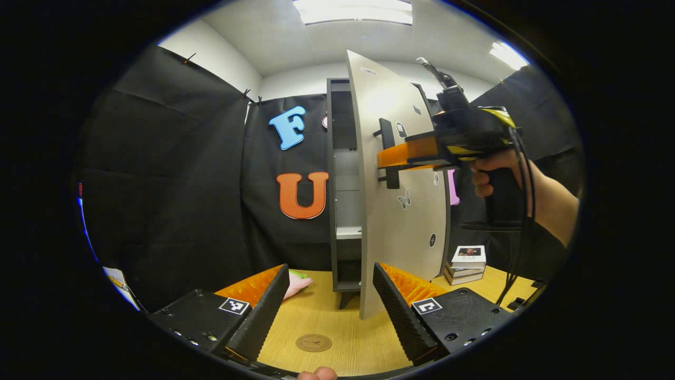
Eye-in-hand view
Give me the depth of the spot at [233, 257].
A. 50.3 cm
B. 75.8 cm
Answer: B
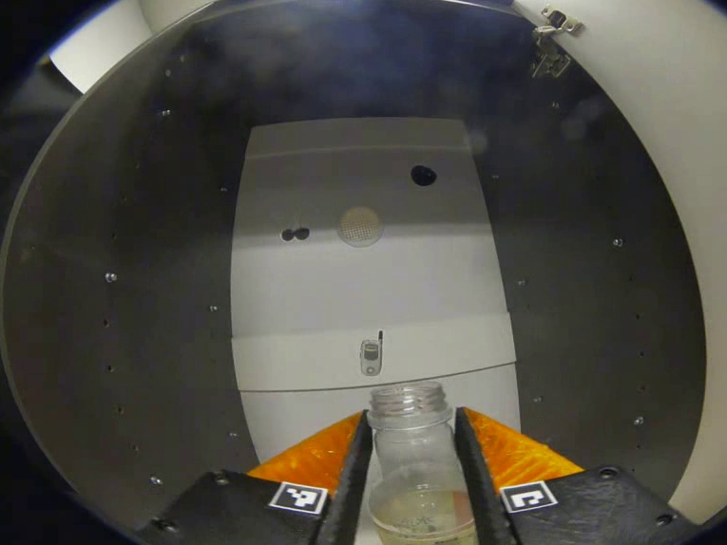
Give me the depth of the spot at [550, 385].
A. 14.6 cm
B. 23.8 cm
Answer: B
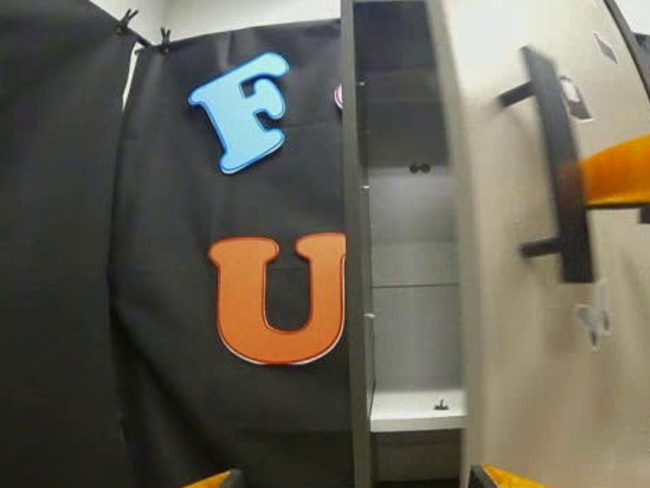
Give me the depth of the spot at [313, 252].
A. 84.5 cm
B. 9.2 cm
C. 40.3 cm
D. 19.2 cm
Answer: A
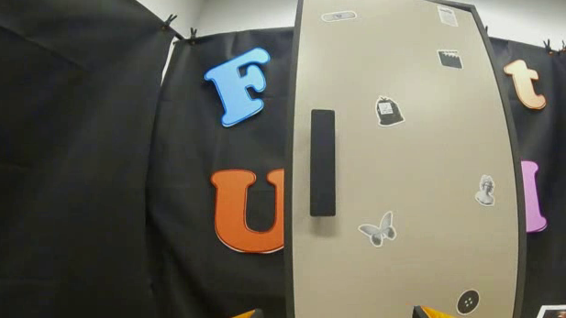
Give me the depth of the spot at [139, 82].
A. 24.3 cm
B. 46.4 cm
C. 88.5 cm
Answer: C
